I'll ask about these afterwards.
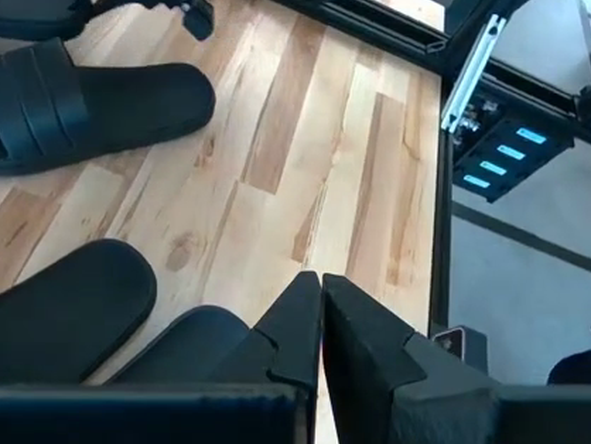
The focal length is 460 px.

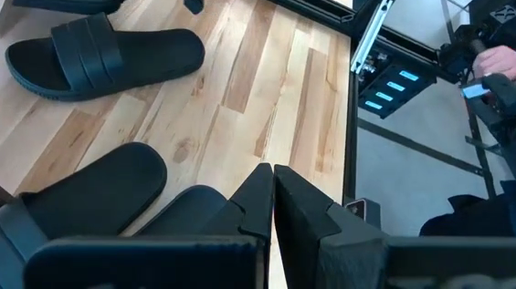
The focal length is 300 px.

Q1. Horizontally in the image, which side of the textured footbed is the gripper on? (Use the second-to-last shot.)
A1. right

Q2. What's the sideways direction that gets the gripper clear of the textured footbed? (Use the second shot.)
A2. right

